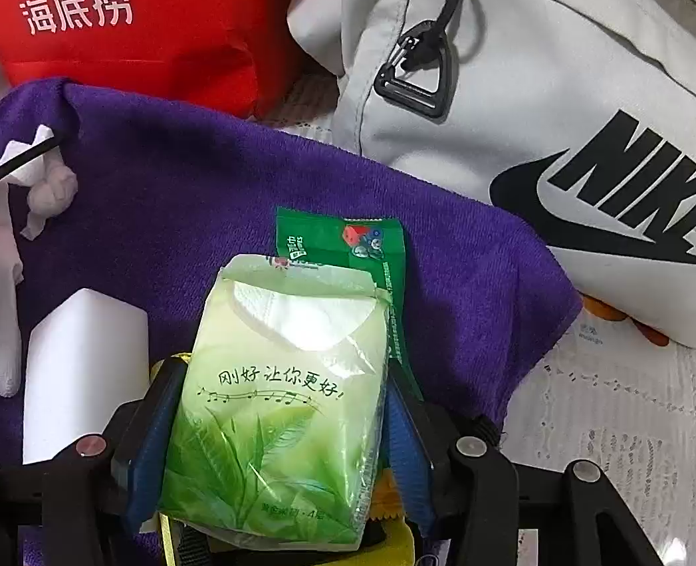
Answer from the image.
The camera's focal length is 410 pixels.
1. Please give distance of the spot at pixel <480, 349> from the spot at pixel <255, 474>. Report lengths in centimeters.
Straight line: 9.4 cm.
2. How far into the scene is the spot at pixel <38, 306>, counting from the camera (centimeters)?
It's roughly 15.7 cm from the lens.
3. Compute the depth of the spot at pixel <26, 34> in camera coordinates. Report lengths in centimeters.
Roughly 17.0 cm from the viewpoint.
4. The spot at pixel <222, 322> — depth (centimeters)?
The depth is 10.4 cm.
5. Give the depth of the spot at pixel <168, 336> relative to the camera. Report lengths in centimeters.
Roughly 16.1 cm.
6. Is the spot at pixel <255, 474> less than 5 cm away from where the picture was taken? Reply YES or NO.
NO
